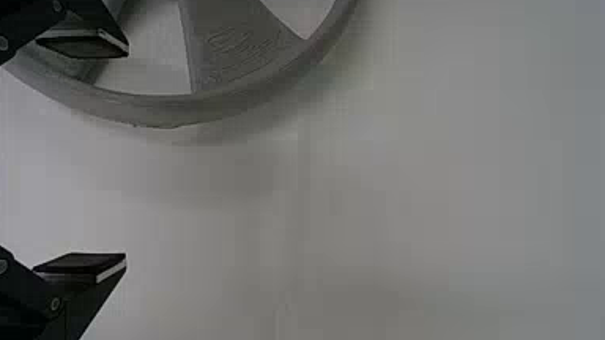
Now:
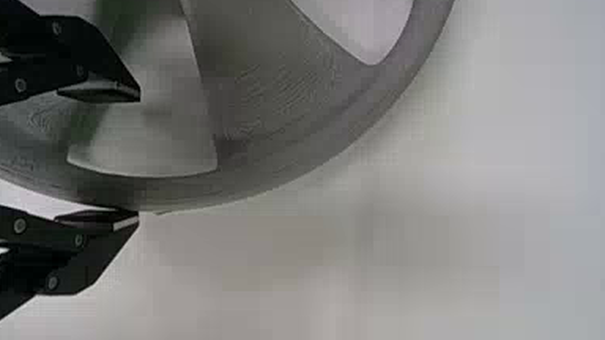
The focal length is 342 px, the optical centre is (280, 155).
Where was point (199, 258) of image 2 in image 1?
[174, 179]
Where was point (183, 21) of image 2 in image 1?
[176, 2]
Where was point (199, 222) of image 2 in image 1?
[176, 151]
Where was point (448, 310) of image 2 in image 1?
[370, 232]
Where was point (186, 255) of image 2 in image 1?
[164, 176]
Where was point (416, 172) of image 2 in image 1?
[344, 123]
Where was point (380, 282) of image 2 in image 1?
[316, 206]
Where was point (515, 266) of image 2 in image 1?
[422, 200]
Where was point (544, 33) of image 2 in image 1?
[437, 32]
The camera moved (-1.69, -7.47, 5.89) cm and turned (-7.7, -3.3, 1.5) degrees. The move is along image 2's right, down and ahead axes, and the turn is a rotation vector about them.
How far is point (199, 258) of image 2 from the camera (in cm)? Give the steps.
Match in image 1: (174, 179)
Lens distortion: small
Without the rotation = (174, 179) rotated by (7.7, 3.3, -1.5) degrees = (195, 135)
Disparity in y = 135 - 258 = -123 px
Pixels from centre = 135 - 155 = -20 px
Depth = (focal length * move down - pixels from centre * move ahead) / disparity = (342 * (-7.47) - (-20) * 5.89) / (-123) = (-2554.74 - (-117.8)) / (-123) = -2436.94 / (-123) = 19.8 cm
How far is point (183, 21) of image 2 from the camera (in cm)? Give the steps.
Match in image 1: (176, 2)
Lens distortion: small
Without the rotation = (176, 2) rotated by (7.7, 3.3, -1.5) degrees = (186, -51)
Disparity in y = -51 - 21 = -72 px
Pixels from centre = -51 - 155 = -206 px
Depth = (focal length * move down - pixels from centre * move ahead) / disparity = (342 * (-7.47) - (-206) * 5.89) / (-72) = (-2554.74 - (-1213.34)) / (-72) = -1341.4 / (-72) = 18.6 cm
